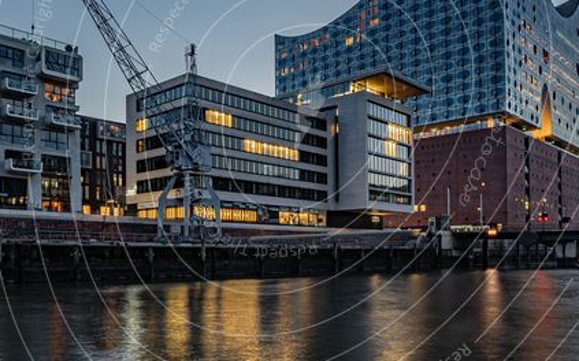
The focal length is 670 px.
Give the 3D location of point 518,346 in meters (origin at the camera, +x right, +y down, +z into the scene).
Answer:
(8.86, 6.42, 25.95)

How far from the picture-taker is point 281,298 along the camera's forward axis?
51.3m

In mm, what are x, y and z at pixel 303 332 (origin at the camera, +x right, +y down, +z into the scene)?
(639, 6879, 30549)

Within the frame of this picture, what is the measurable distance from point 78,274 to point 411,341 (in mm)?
45117

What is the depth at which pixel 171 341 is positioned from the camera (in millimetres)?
27442

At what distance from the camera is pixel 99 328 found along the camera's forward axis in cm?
3139

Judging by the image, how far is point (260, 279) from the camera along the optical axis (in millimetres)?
80006

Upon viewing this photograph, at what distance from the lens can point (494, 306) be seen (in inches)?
1774

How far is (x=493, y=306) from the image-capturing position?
45.1 metres

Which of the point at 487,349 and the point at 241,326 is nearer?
the point at 487,349

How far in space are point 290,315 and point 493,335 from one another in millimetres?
12949

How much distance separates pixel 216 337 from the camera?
94.0ft

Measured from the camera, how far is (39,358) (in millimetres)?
22953

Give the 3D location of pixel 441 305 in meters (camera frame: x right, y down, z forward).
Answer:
(10.58, 8.68, 46.58)

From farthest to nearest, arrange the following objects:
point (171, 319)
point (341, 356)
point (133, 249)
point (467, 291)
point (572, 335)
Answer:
point (133, 249), point (467, 291), point (171, 319), point (572, 335), point (341, 356)

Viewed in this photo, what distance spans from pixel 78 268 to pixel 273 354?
4598 centimetres

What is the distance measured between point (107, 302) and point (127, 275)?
83.0ft

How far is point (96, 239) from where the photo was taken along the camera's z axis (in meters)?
71.6

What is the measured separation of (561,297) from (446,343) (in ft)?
102

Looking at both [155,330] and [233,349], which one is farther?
[155,330]

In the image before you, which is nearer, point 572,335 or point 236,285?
point 572,335

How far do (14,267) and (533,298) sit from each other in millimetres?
44522

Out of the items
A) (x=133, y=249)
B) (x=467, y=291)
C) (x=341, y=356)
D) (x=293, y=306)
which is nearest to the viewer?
(x=341, y=356)
